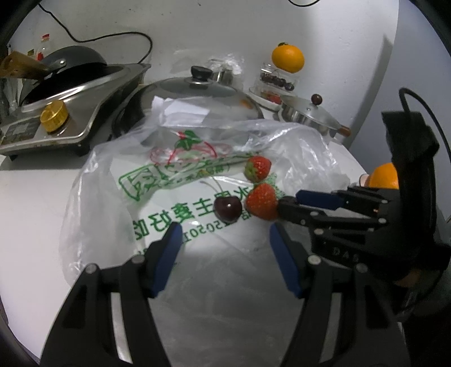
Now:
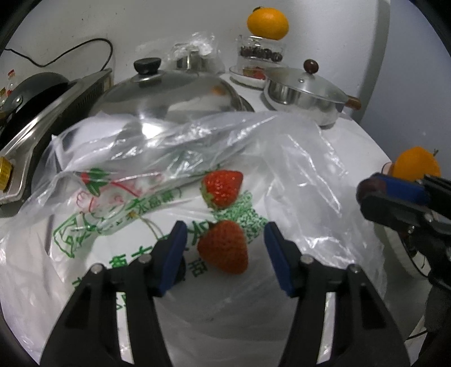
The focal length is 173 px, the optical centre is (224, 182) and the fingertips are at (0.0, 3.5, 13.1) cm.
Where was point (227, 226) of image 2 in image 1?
[265, 186]
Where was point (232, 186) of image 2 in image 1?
[267, 166]
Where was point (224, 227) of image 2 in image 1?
[264, 187]
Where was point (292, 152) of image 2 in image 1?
[305, 150]
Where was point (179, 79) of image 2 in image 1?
[223, 90]
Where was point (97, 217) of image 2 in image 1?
[170, 170]
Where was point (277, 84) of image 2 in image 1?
[290, 109]
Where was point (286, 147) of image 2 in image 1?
[302, 146]
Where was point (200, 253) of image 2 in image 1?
[247, 205]
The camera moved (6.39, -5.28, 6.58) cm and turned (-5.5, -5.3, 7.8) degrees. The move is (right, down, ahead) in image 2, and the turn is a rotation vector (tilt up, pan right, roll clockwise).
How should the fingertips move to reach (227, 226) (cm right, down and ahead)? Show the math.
Match in image 1: (265, 186)
Lens distortion: small
Without the rotation = (265, 186) rotated by (5.5, 5.3, -7.8) degrees = (282, 162)
Shift in y = 162 - 226 = -64 px
Pixels from centre = 162 - 182 = -20 px
Depth = (focal length × move down - pixels from centre × move ahead) / shift = (173 × (-5.28) - (-20) × 6.58) / (-64) = (-913.44 - (-131.6)) / (-64) = -781.84 / (-64) = 12.2 cm
Right of the camera = (x - centre x) × depth / focal length = (227 - 224) × 12.2 / 173 = 0.2 cm
Down from the camera = (y - centre y) × depth / focal length = (226 - 182) × 12.2 / 173 = 3.1 cm
From the fingertips = (right, down, depth) - fingertips = (0.2, 3.1, 12.2) - (0.0, 3.5, 13.1) = (0.2, -0.4, -0.9) cm
Between the fingers? yes
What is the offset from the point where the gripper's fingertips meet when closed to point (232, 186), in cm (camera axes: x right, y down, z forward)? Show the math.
Match in image 1: (267, 166)
Lens distortion: small
Without the rotation = (267, 166) rotated by (5.5, 5.3, -7.8) degrees = (281, 141)
Shift in x = 281 - 232 = 49 px
Pixels from centre = 281 - 224 = 57 px
Depth = (focal length × move right - pixels from centre × move ahead) / shift = (173 × 6.39 - 57 × 6.58) / 49 = (1105.47 - 375.06) / 49 = 730.41 / 49 = 14.9 cm
Right of the camera = (x - centre x) × depth / focal length = (232 - 224) × 14.9 / 173 = 0.7 cm
Down from the camera = (y - centre y) × depth / focal length = (186 - 182) × 14.9 / 173 = 0.3 cm
From the fingertips = (right, down, depth) - fingertips = (0.7, 0.3, 14.9) - (0.0, 3.5, 13.1) = (0.7, -3.2, 1.8) cm
Between the fingers? no
